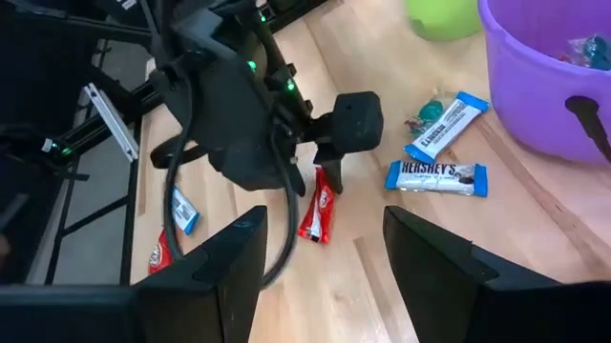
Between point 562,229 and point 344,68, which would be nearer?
point 562,229

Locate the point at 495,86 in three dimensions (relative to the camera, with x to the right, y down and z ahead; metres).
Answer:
(0.162, -0.070, 0.259)

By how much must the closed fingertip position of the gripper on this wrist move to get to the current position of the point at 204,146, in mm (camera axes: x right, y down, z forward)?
(-80, -35, 107)

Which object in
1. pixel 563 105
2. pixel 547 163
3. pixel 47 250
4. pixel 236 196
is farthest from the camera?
pixel 47 250

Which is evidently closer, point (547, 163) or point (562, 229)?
point (562, 229)

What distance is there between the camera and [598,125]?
190 mm

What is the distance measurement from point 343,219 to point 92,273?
6.492 ft

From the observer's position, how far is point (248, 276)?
7.9cm

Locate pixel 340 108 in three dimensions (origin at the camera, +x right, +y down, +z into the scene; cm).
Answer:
(3.3, -5.6, 28.1)

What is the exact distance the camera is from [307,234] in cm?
33.9

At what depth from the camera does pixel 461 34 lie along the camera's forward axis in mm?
374

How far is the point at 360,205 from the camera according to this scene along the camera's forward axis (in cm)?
33.7

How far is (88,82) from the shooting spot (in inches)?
21.29

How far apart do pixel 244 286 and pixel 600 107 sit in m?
0.225

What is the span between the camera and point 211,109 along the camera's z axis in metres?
0.196

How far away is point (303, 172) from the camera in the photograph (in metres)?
0.394

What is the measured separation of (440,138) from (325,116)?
4.89 inches

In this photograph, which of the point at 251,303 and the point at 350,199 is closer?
the point at 251,303

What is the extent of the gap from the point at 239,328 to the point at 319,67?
17.35 inches

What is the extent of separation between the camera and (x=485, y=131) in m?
0.314

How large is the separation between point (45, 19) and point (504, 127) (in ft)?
2.042

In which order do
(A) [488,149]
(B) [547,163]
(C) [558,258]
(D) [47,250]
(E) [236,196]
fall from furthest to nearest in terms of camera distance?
(D) [47,250]
(E) [236,196]
(A) [488,149]
(B) [547,163]
(C) [558,258]

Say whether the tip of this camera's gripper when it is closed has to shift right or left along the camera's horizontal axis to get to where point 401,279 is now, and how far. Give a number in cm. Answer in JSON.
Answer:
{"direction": "right", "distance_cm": 1.9}

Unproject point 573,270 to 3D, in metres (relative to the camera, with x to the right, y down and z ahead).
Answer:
(0.207, 0.077, 0.236)

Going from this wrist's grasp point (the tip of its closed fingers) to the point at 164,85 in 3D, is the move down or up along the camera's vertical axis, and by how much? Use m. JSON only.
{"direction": "up", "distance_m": 0.069}

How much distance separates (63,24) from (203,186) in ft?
1.069

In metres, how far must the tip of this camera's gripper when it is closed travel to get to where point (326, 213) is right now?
0.231
